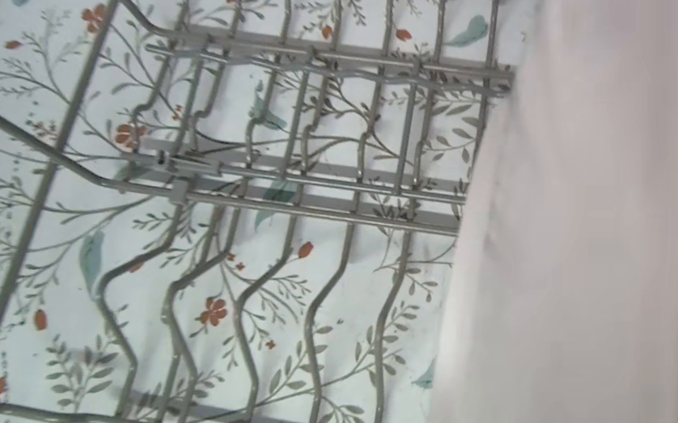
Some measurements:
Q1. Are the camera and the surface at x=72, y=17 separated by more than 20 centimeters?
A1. Yes.

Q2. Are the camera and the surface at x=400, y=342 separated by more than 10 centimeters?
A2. Yes.

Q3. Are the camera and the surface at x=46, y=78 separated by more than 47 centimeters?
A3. No.

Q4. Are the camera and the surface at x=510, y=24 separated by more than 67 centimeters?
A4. No.

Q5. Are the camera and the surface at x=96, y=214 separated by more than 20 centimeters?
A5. Yes.

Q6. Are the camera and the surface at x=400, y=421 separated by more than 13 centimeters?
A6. Yes.

